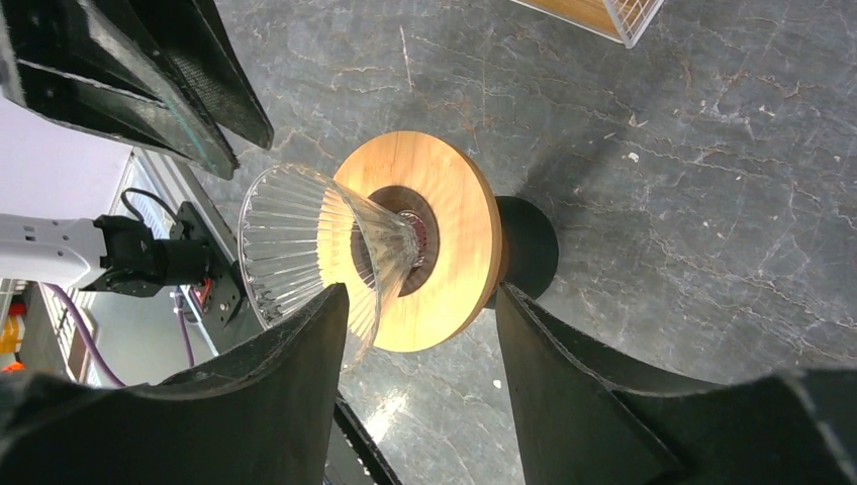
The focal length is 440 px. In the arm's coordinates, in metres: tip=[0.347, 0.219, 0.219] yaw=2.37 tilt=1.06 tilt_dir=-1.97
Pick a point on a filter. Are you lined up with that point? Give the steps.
Filter: pixel (322, 237)
Going straight down, the gripper lands at: (578, 280)
Error right in the picture ≈ -0.097 m
Error up in the picture ≈ 0.028 m
Picture right, in the arm's axes = (cos(yaw), sin(yaw)) = (cos(2.37), sin(2.37)) = (-0.717, 0.697)
Picture up, in the arm's axes = (-sin(yaw), cos(yaw)) = (-0.697, -0.717)
Move = error right × picture right + error up × picture up = -0.097 × (-0.717, 0.697) + 0.028 × (-0.697, -0.717) = (0.050, -0.088) m
New position = tip + move = (0.347, 0.219) + (0.050, -0.088) = (0.397, 0.131) m
Distance to move = √(0.050² + (-0.088)²) = 0.101 m
Lined up (within 0.02 m)? 0.101 ≥ 0.02, so no
